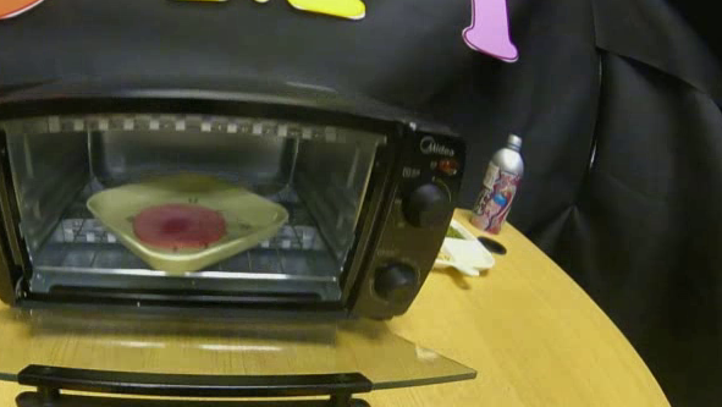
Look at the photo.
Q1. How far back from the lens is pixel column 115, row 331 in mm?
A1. about 221 mm

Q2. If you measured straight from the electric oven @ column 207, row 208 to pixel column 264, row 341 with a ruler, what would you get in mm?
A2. about 134 mm

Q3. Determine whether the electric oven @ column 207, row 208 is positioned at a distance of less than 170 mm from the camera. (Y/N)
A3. N

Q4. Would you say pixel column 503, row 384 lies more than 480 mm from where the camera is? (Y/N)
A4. N

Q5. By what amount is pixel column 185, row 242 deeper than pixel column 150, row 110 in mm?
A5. about 70 mm

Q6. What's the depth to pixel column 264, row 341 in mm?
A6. about 260 mm

